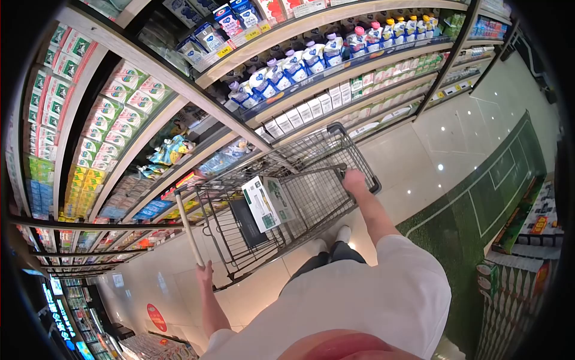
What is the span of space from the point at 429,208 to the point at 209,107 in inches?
64.40

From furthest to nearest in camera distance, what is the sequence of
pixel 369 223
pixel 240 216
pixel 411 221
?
1. pixel 411 221
2. pixel 240 216
3. pixel 369 223

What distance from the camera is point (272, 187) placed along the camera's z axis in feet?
3.337

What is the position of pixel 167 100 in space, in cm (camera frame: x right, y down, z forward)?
(-34.9, -23.8, 42.4)

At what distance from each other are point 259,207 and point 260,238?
0.527 feet

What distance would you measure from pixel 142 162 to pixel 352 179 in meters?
0.939

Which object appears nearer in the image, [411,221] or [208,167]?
[208,167]

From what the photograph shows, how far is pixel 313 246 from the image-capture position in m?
1.311

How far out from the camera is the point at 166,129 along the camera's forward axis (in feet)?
2.014

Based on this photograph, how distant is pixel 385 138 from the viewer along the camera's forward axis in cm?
138.8

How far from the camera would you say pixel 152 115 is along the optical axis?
43.6 centimetres

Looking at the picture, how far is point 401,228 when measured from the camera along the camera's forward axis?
1.239 metres

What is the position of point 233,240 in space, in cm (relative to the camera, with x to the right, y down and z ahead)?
(-24.0, 26.9, 79.2)

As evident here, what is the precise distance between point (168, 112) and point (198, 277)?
1.981 ft

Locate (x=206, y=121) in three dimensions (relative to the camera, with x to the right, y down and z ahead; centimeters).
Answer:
(-33.0, -24.7, 68.8)

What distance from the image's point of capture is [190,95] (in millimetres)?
366

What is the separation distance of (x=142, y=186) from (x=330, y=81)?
99.4 centimetres

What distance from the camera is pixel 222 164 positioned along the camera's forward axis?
3.110ft

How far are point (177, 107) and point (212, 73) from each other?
14.7cm

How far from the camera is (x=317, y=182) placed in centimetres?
105.9

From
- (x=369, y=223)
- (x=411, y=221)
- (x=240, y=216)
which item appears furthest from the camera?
(x=411, y=221)
